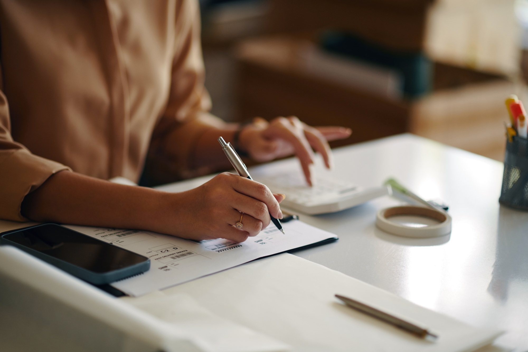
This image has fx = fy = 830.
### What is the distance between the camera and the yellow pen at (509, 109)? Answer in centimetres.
108.7cm

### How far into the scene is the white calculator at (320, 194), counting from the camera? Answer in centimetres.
114.7cm

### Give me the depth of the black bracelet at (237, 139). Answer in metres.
1.310m

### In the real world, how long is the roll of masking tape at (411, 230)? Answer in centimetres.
9.4cm

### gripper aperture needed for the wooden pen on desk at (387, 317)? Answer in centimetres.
0.9cm

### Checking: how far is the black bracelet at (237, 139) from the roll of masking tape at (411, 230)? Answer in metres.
0.382m

